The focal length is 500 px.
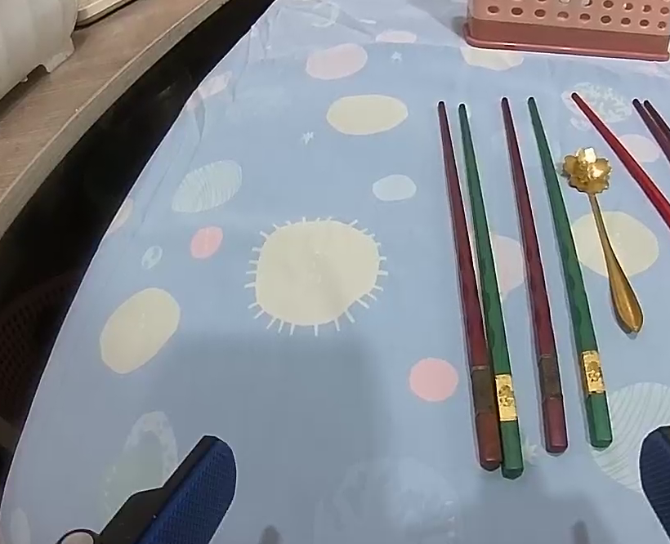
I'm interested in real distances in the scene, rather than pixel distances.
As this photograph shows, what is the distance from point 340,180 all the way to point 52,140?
0.210 m

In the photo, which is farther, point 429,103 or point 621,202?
point 429,103

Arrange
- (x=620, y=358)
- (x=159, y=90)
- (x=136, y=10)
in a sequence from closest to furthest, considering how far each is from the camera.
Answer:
(x=620, y=358) → (x=159, y=90) → (x=136, y=10)

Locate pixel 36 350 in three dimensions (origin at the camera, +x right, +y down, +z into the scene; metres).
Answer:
(-0.388, 0.093, 0.556)

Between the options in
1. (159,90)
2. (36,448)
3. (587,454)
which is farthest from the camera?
(159,90)

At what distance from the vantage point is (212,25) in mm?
527

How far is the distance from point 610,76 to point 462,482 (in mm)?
318

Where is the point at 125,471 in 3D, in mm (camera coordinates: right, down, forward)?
(-92, 81, 188)

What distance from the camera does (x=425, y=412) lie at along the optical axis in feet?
0.597

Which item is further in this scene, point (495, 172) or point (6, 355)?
point (6, 355)

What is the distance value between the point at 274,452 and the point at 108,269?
157mm

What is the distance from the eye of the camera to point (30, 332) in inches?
22.08

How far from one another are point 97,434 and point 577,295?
8.79 inches

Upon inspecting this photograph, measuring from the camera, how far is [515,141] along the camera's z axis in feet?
0.918

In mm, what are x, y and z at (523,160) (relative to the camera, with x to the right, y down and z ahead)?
(106, -65, 269)

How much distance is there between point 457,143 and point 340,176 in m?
0.073

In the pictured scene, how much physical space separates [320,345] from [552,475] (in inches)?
4.21

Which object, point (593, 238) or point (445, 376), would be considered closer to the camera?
point (445, 376)

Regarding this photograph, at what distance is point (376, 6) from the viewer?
1.510 feet

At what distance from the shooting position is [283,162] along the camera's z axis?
0.989 feet

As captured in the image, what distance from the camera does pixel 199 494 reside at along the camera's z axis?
0.097m

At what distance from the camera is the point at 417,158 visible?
0.284 m

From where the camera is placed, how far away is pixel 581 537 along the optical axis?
13.7cm
